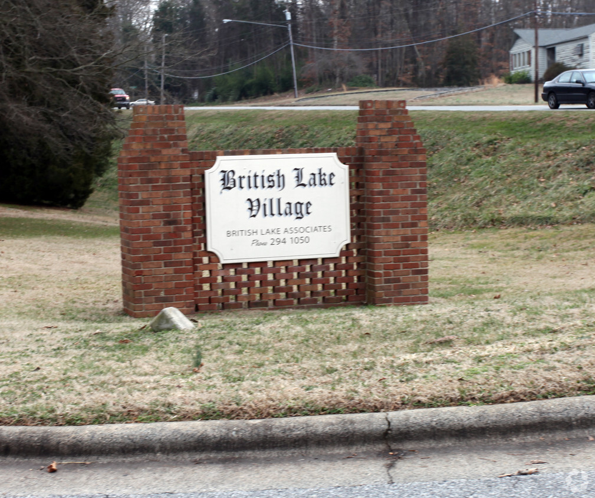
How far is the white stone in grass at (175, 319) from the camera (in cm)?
631.6
